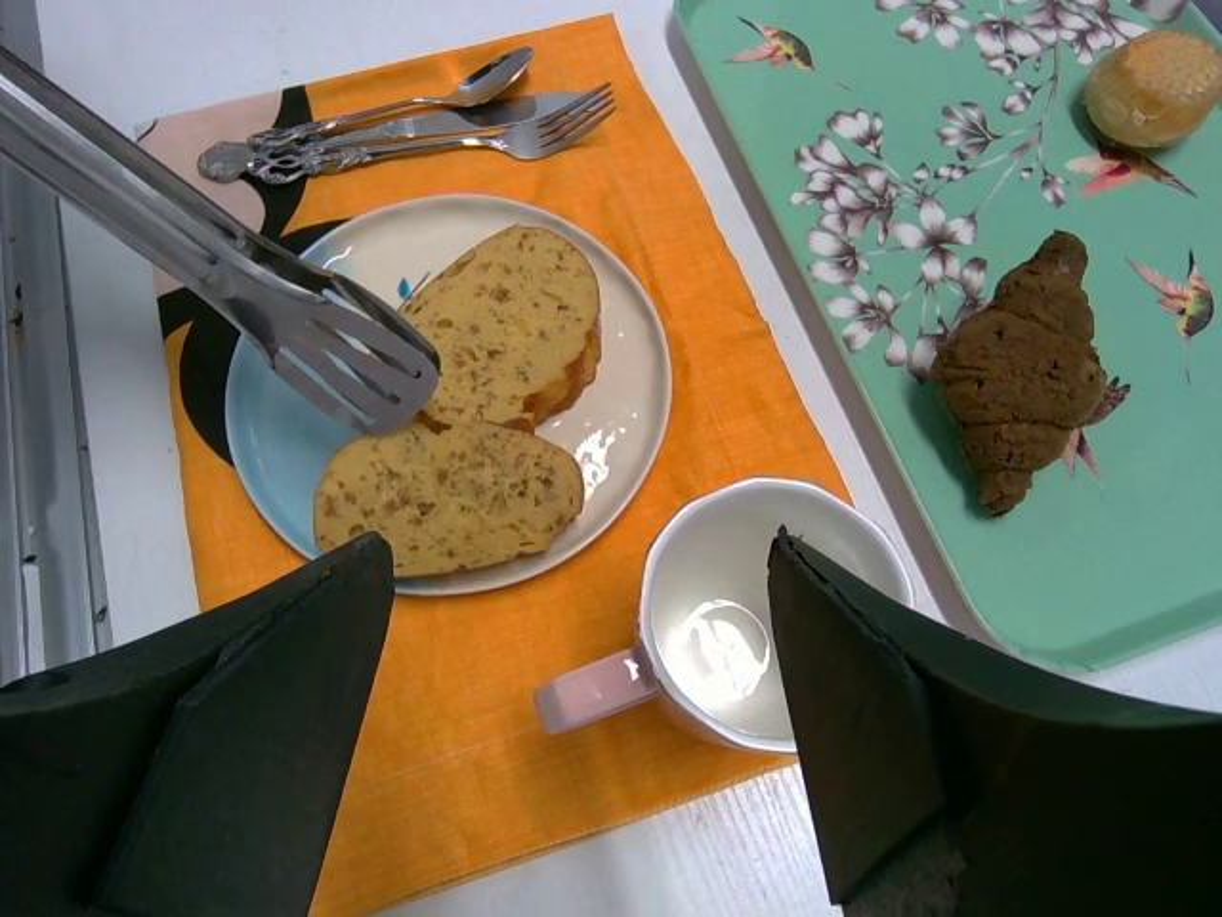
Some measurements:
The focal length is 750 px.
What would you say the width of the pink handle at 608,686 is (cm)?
1.6 centimeters
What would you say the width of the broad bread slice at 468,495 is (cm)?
5.9 centimeters
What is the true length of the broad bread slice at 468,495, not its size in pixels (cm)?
10.6 centimeters
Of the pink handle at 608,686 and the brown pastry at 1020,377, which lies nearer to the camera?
the pink handle
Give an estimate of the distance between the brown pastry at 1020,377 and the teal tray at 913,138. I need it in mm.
184 millimeters
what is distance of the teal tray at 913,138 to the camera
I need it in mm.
428 millimeters
